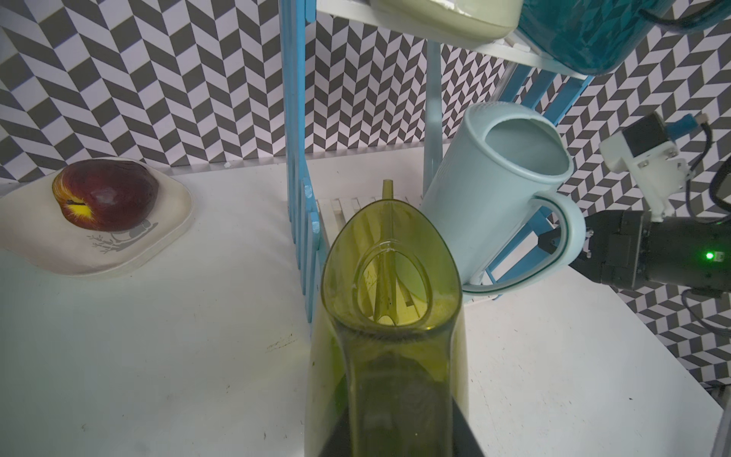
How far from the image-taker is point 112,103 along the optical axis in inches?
12.36

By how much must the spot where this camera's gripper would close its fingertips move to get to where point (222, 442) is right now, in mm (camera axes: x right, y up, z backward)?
(-147, -127, -141)

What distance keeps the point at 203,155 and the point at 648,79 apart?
0.776m

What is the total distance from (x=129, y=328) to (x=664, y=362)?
794 millimetres

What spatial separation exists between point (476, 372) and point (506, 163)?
27.1 cm

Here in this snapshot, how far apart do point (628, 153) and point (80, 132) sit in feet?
2.036

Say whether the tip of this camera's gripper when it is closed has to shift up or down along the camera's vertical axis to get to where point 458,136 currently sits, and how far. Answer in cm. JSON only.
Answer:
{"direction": "up", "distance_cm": 13.1}

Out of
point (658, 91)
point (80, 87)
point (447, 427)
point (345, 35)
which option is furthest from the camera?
point (658, 91)

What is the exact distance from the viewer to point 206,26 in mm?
307

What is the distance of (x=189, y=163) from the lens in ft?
1.345

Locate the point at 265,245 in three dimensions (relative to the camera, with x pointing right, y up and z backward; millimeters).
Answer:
(-161, -11, -361)

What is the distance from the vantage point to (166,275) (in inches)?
11.89

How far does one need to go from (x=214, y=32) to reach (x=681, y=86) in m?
0.706

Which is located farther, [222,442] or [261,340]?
[261,340]

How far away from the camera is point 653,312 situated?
526 mm

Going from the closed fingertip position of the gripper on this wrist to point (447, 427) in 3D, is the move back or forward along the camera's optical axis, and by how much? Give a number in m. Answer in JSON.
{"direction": "back", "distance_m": 0.035}

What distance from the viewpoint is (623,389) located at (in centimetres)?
39.3

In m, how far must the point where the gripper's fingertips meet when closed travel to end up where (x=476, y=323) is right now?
0.331

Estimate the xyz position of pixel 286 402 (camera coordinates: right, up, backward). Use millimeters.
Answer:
(-97, -161, -266)

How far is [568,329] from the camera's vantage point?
42.9 centimetres

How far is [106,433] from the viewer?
0.220 meters

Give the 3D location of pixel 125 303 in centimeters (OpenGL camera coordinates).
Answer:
(-27.4, -6.6, -27.5)

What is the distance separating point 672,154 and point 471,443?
0.315 metres

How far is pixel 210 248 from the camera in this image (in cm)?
33.5

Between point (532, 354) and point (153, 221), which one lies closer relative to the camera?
point (153, 221)

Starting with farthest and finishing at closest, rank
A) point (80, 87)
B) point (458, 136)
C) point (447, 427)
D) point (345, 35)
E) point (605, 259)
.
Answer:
point (345, 35) > point (80, 87) > point (605, 259) > point (458, 136) > point (447, 427)

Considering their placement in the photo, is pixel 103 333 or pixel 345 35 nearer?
pixel 103 333
